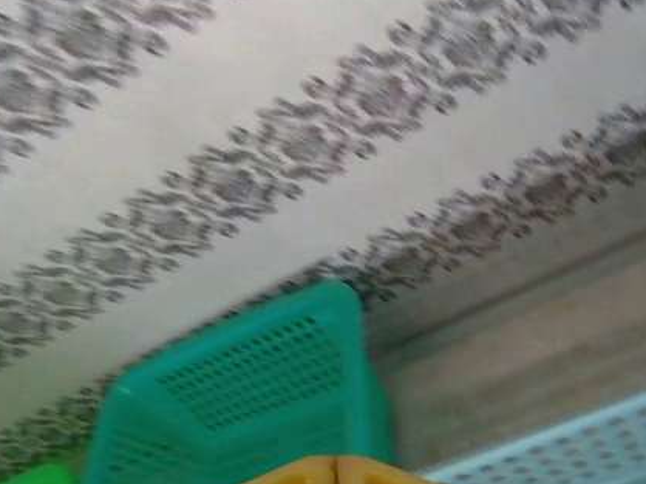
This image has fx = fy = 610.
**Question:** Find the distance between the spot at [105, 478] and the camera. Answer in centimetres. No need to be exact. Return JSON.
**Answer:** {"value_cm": 48}

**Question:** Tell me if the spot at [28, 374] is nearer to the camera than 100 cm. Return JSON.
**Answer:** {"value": true}

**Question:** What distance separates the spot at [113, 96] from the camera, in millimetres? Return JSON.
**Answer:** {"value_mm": 371}

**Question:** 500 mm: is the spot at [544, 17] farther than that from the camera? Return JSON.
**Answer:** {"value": false}

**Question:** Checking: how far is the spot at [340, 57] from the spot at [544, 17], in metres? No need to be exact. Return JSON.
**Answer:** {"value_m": 0.12}

